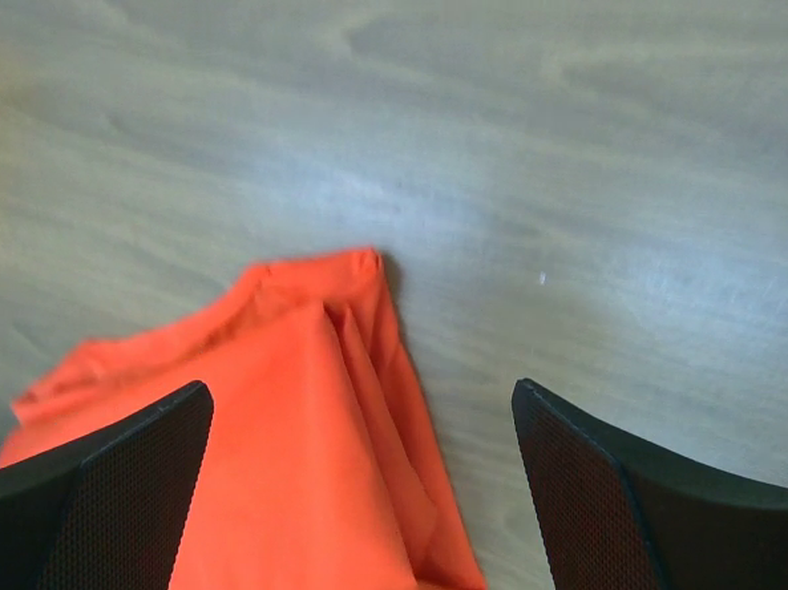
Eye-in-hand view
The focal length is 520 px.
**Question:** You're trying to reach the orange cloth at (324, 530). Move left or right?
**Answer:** left

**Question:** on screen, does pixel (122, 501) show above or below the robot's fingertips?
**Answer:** below

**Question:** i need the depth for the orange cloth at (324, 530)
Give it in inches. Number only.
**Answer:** 8.7

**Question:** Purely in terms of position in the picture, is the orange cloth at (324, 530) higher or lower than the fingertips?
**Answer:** lower

